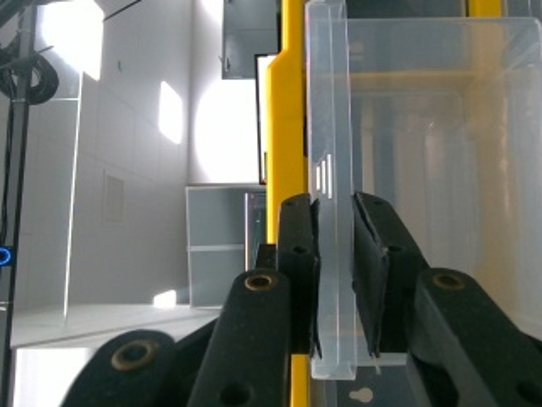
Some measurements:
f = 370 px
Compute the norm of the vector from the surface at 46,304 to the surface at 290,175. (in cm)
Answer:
237.7 cm
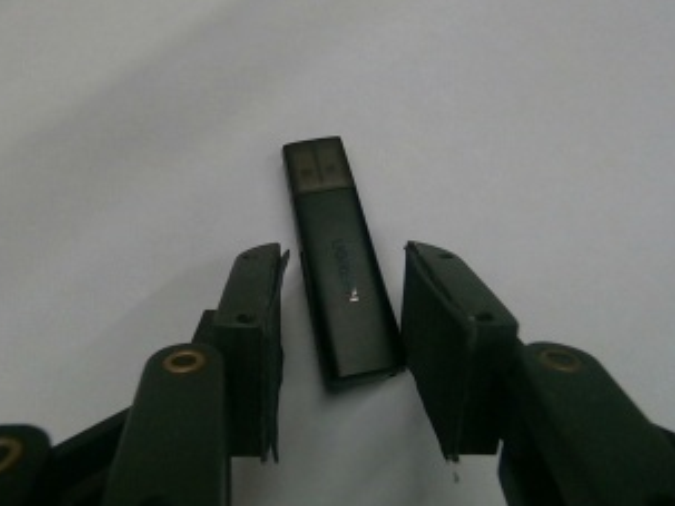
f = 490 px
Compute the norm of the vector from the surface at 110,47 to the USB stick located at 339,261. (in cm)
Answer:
9.8 cm
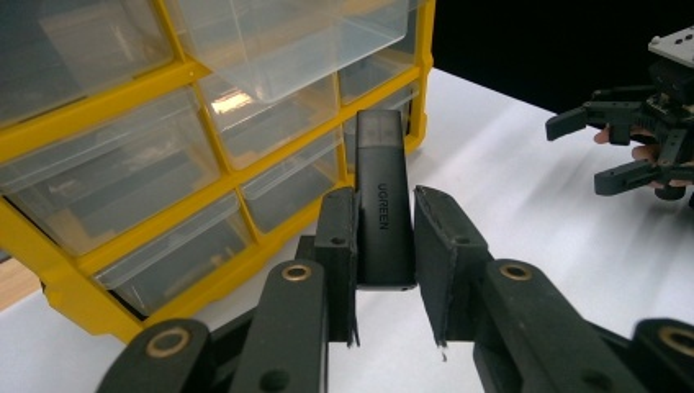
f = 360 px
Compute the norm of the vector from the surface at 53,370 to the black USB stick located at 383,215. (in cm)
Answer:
37.1 cm
